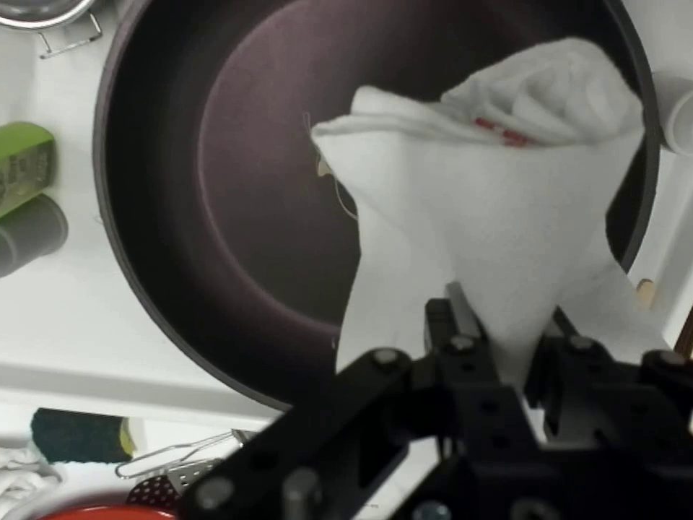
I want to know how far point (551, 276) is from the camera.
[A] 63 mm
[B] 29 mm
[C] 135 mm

[C] 135 mm

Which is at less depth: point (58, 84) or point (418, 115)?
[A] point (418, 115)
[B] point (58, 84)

[A] point (418, 115)

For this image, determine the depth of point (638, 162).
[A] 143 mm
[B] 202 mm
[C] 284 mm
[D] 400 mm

[C] 284 mm

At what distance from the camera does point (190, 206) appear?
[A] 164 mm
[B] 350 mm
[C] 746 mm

[B] 350 mm

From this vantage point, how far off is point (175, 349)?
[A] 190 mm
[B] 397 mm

[B] 397 mm

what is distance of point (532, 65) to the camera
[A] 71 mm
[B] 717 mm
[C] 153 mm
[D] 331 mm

[C] 153 mm

